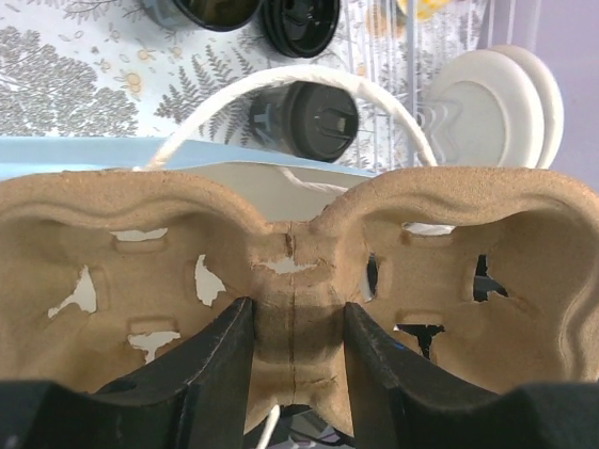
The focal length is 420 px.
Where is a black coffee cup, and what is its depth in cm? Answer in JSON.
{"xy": [305, 119], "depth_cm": 38.3}
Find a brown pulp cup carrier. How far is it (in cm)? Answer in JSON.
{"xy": [550, 239], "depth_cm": 14.1}
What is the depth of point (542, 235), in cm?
14.3
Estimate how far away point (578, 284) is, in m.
0.135
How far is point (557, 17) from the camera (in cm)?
64.7
